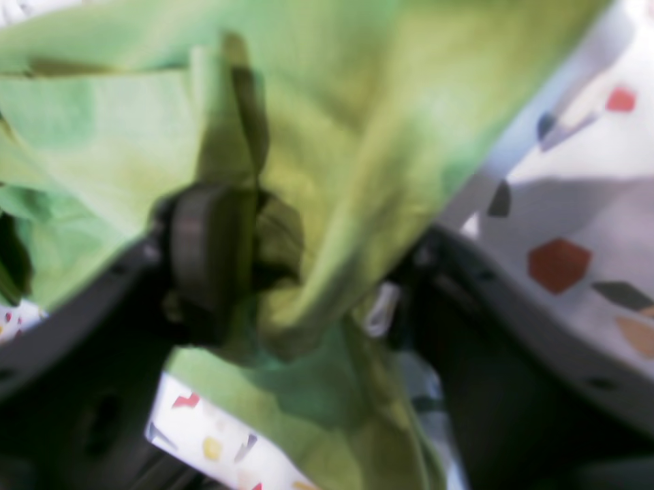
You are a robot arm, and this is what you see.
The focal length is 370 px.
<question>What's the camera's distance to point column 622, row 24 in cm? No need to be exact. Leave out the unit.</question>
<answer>8</answer>
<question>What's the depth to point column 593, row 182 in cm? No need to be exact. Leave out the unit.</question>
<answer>9</answer>
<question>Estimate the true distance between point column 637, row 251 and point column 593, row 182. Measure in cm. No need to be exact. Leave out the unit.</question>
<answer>2</answer>
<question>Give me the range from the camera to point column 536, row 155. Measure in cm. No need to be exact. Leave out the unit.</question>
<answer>9</answer>
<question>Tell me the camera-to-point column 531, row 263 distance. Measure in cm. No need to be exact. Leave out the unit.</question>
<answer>10</answer>
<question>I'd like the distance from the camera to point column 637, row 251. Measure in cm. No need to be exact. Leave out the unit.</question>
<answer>9</answer>
